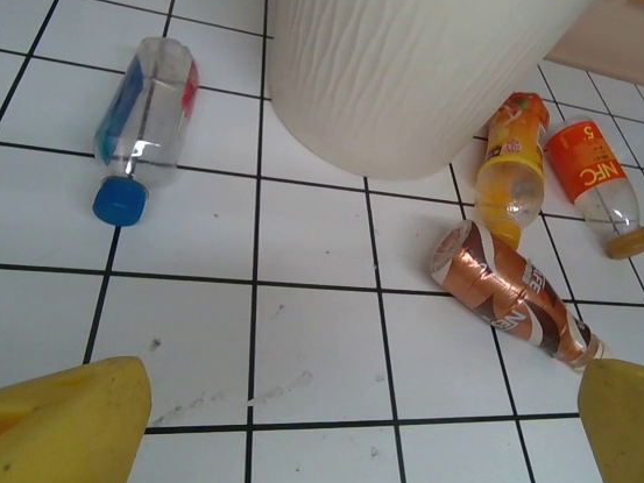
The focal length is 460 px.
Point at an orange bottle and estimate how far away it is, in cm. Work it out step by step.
Location: (593, 180)
Edge pixels: (562, 127), (635, 254)
Size in pixels = √((635 - 562)² + (254 - 127)²) = 146 px
Actual size ≈ 15.4 cm
Depth = focal length × actual size / size in pixels = 460 × 15.4 / 146 = 48.5 cm
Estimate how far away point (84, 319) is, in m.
0.290
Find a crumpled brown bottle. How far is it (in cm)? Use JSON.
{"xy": [511, 298], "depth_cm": 35.0}
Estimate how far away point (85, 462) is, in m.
0.074
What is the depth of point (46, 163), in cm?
34.2
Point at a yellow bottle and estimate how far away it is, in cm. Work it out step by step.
Location: (510, 170)
Edge pixels: (479, 167), (542, 171)
Size in pixels = √((542 - 479)² + (171 - 167)²) = 63 px
Actual size ≈ 5.7 cm
Depth = focal length × actual size / size in pixels = 460 × 5.7 / 63 = 41.6 cm
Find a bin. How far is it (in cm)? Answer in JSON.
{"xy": [418, 36], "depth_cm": 30.3}
